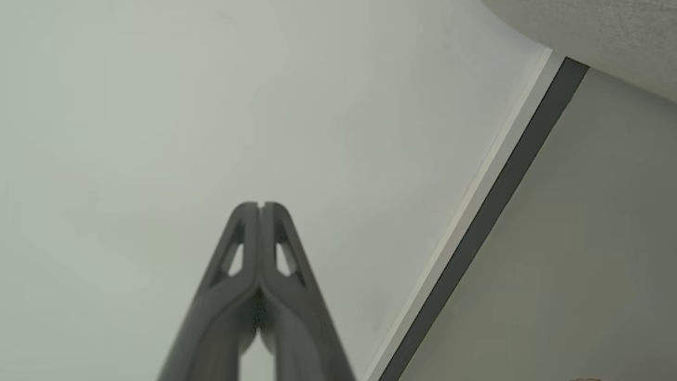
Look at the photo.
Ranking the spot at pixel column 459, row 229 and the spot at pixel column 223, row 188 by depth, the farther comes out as the spot at pixel column 459, row 229.
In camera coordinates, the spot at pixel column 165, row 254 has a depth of 66 centimetres.
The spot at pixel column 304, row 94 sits 58 centimetres from the camera.
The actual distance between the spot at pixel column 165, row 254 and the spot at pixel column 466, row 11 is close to 53 centimetres.
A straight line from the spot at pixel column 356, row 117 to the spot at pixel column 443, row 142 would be 14 centimetres long.
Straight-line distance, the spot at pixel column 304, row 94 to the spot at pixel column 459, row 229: 34 centimetres.
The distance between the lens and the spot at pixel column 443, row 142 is 67 centimetres.
